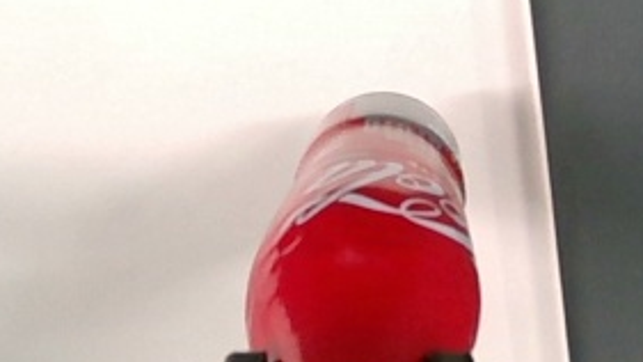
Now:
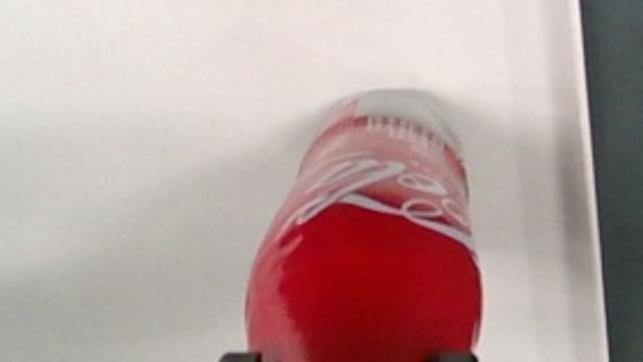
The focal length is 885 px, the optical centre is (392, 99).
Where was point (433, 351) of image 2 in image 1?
on the gripper
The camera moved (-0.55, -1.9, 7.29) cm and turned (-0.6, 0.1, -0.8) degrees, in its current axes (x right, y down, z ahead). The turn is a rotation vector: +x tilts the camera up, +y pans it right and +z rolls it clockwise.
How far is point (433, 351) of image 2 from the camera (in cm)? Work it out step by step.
Match in image 1: it moves with the camera, so can't triangulate
Depth ≈ 15.5 cm
